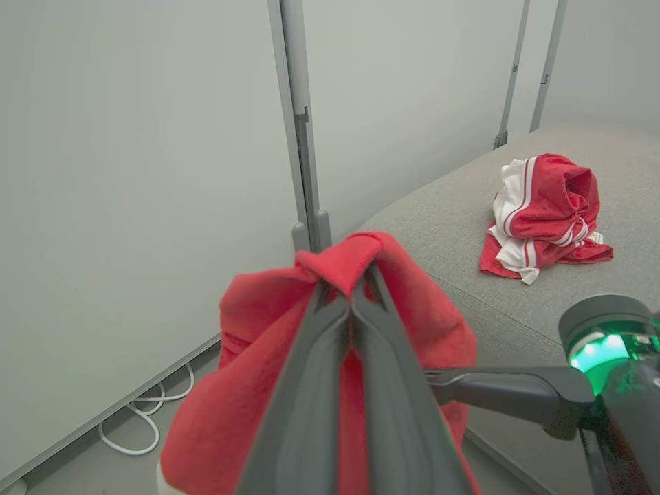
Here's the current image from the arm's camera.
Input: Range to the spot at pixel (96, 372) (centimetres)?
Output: 61.9 centimetres
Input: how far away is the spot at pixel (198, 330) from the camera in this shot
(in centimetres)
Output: 74.4 centimetres
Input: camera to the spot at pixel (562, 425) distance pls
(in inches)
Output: 4.6 inches
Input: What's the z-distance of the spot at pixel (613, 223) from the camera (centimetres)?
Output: 48.9 centimetres
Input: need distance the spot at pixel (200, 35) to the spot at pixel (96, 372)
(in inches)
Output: 23.7 inches
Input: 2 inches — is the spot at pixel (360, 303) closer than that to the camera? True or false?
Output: False
